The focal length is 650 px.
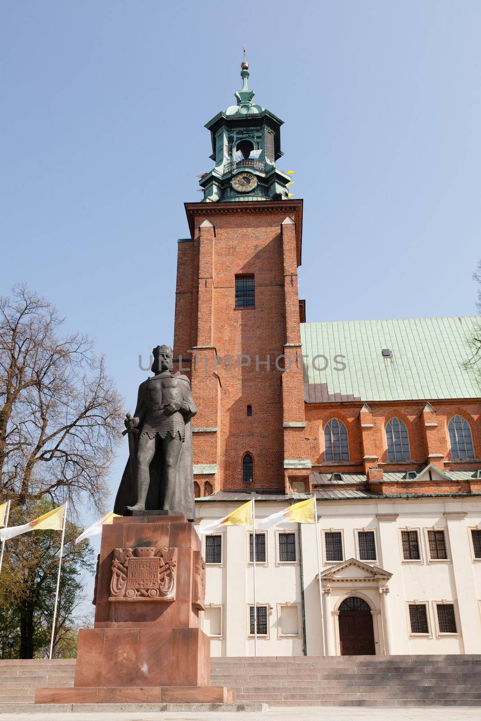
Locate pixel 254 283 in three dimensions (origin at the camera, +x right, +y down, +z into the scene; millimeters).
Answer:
(808, -4333, 36562)

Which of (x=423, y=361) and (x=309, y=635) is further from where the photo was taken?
(x=423, y=361)

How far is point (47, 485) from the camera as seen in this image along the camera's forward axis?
2530 cm

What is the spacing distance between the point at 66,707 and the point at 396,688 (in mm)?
9303

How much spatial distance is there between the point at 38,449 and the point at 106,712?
1873cm

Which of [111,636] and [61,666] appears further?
[61,666]

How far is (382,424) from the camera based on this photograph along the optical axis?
116 ft

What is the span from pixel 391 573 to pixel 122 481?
20.5m

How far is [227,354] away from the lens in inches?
1378

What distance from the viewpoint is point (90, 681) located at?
8570 millimetres

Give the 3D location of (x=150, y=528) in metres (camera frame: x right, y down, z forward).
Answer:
(-1.31, 2.47, 9.56)

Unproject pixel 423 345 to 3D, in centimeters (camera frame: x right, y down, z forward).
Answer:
(1133, -93, 4038)

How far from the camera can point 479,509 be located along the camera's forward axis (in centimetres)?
2998

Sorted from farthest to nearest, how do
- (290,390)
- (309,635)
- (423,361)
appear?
(423,361), (290,390), (309,635)

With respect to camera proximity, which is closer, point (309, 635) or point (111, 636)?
point (111, 636)

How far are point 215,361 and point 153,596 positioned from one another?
24794 millimetres

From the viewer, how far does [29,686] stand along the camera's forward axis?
1530 cm

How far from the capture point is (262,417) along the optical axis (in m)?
33.5

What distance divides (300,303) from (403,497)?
15.9 m

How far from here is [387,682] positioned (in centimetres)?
1501

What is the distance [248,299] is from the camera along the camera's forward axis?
36.5 m

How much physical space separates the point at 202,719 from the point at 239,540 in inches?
909

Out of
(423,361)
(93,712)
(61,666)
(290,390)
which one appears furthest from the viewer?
(423,361)
